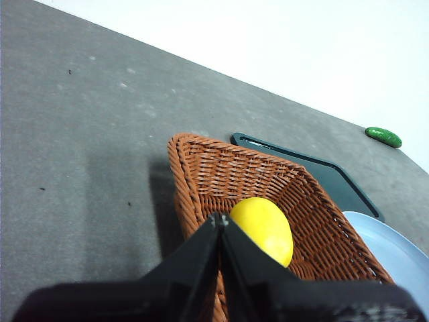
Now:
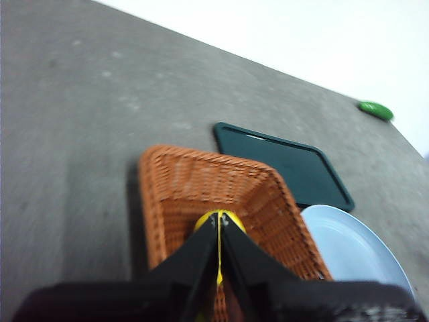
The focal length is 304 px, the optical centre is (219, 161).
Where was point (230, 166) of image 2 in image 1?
[257, 161]
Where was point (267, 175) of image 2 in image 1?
[296, 173]
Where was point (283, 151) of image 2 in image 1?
[302, 164]
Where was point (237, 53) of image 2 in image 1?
[245, 80]
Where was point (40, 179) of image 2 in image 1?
[59, 166]
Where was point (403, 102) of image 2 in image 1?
[408, 130]
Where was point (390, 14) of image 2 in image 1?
[389, 42]
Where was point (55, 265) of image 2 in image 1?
[75, 251]
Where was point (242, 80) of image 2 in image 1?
[253, 102]
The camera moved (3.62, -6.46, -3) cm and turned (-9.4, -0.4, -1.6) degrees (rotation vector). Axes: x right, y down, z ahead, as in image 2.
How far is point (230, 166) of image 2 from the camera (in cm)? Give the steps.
Match in image 1: (257, 161)
Lens distortion: small
Corrected for the turn = (257, 161) rotated by (9.4, 0.4, 1.6) degrees = (260, 112)
Disparity in y = 112 - 166 = -54 px
Pixels from centre = 112 - 161 = -49 px
Depth = (focal length * move down - pixels from centre * move ahead) / disparity = (304 * (-6.46) - (-49) * (-3)) / (-54) = (-1963.84 - 147) / (-54) = -2110.84 / (-54) = 39.1 cm
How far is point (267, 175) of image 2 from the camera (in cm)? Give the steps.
Match in image 1: (296, 173)
Lens distortion: small
Corrected for the turn = (296, 173) rotated by (9.4, 0.4, 1.6) degrees = (299, 125)
Disparity in y = 125 - 175 = -50 px
Pixels from centre = 125 - 161 = -36 px
Depth = (focal length * move down - pixels from centre * move ahead) / disparity = (304 * (-6.46) - (-36) * (-3)) / (-50) = (-1963.84 - 108) / (-50) = -2071.84 / (-50) = 41.4 cm
